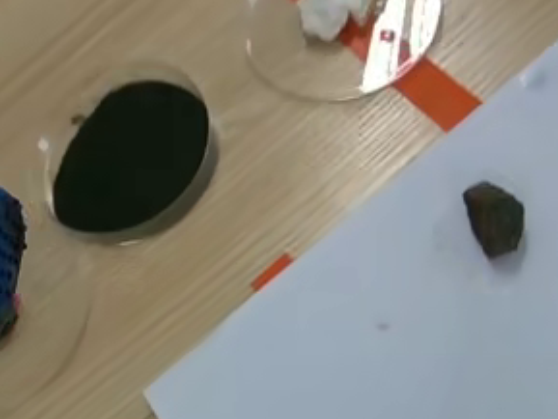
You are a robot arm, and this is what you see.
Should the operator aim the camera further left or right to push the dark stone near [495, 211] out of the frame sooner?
left
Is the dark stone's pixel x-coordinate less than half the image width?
no
